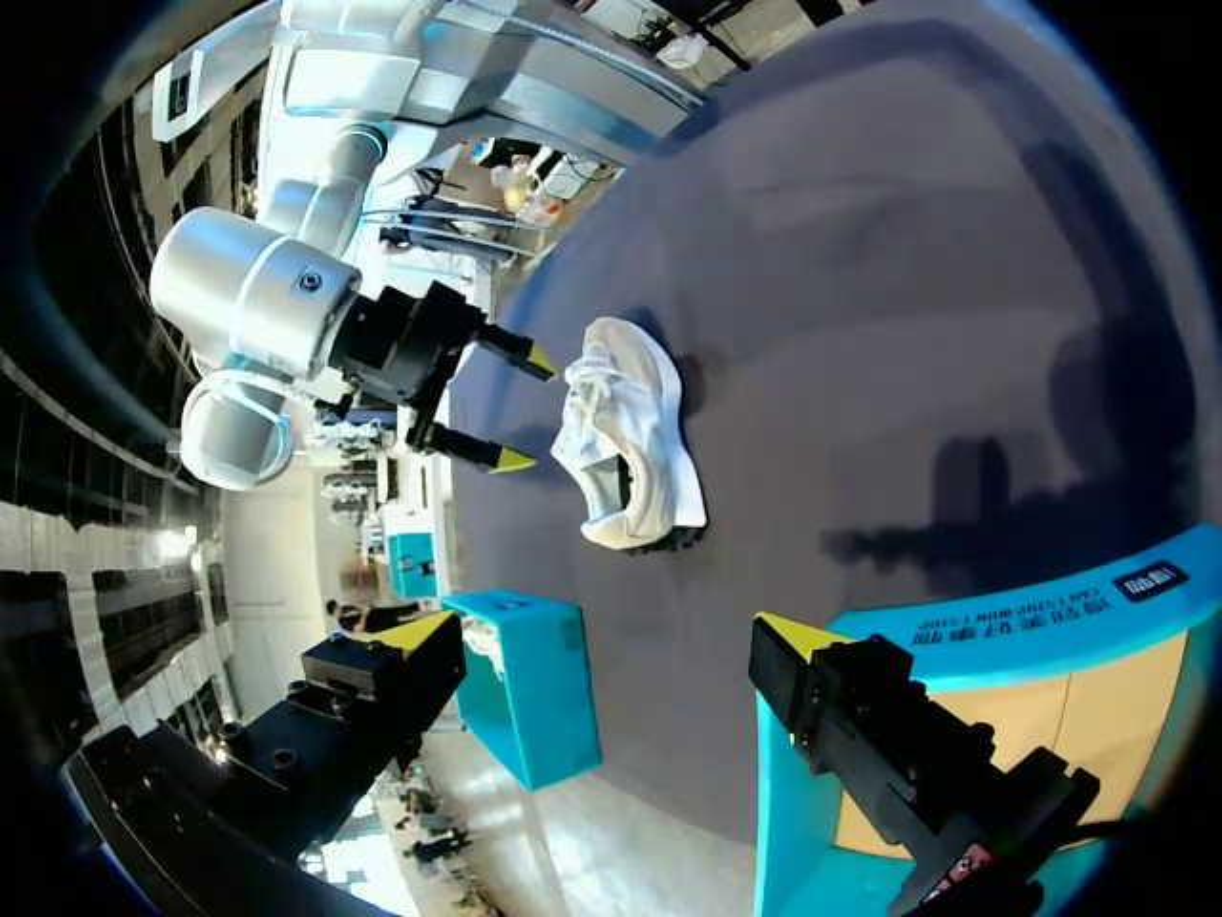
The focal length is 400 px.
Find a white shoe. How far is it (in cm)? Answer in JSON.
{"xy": [631, 451], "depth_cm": 38.2}
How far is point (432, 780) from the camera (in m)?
6.462
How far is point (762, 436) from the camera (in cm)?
35.9
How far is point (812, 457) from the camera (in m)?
0.318
